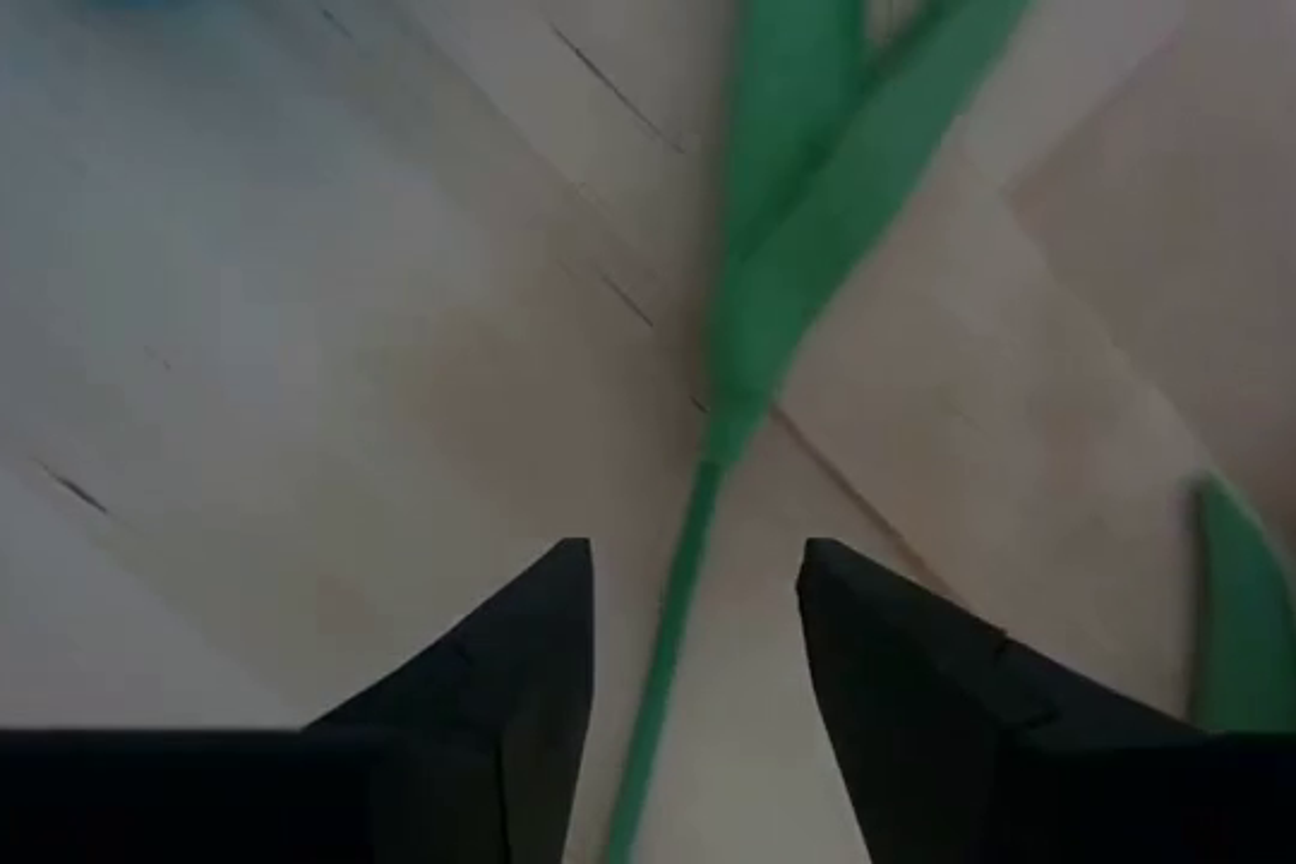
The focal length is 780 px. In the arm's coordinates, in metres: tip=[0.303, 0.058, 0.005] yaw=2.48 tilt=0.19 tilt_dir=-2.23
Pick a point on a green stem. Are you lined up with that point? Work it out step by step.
Green stem: pixel (685, 577)
Spot straight below the gripper: (700, 541)
Gap right in the picture ≈ -0.002 m
Gap up in the picture ≈ -0.005 m
Picture right, in the arm's axes = (cos(yaw), sin(yaw)) = (cos(2.48), sin(2.48)) = (-0.789, 0.614)
Picture up, in the arm's axes = (-sin(yaw), cos(yaw)) = (-0.614, -0.789)
Move = gap right × picture right + gap up × picture up = -0.002 × (-0.789, 0.614) + (-0.005) × (-0.614, -0.789) = (0.005, 0.003) m
New position = tip + move = (0.303, 0.058) + (0.005, 0.003) = (0.308, 0.061) m
Distance to move = √(0.005² + 0.003²) = 0.006 m
Lined up (within 0.02 m)? 0.006 < 0.02, so yes
